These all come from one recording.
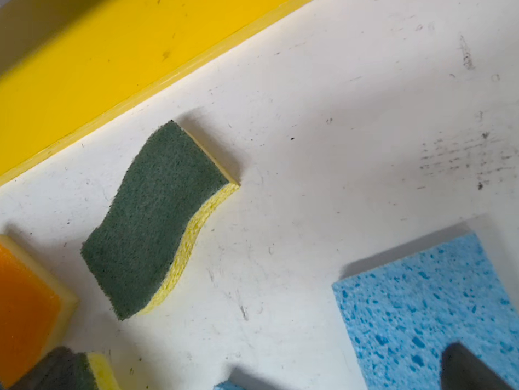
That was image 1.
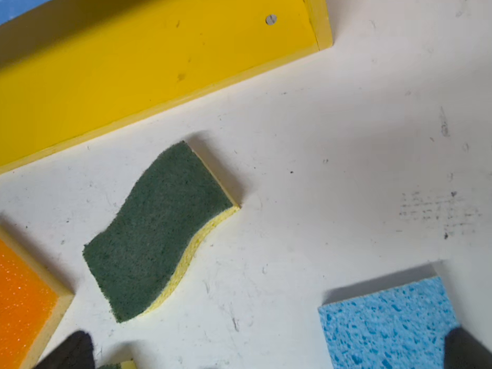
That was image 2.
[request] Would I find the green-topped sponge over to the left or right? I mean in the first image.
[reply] Left
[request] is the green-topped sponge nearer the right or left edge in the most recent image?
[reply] Left
